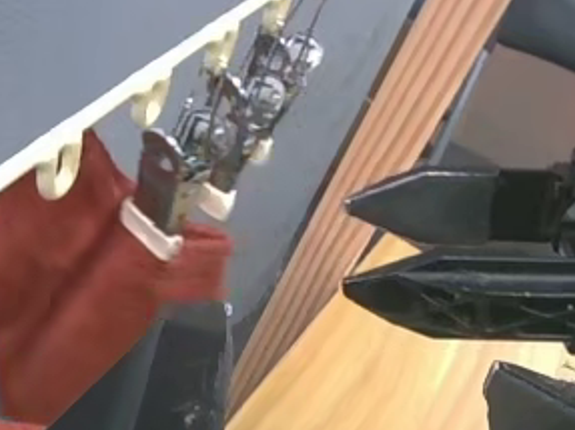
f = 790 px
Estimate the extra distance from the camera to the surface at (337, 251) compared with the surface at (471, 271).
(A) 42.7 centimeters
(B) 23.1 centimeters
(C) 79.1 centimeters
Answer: (A) 42.7 centimeters
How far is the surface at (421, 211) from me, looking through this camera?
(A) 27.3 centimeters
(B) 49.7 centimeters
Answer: (A) 27.3 centimeters
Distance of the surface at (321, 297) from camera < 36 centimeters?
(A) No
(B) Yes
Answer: (A) No
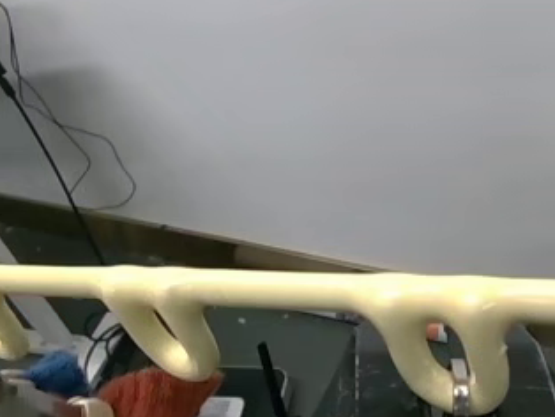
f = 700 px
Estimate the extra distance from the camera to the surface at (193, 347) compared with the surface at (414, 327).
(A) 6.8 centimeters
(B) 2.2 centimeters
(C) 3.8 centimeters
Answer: (B) 2.2 centimeters
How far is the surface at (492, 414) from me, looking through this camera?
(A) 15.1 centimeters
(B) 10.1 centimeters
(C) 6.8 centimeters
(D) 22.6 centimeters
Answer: (C) 6.8 centimeters
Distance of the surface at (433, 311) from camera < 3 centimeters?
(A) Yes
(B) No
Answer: (B) No
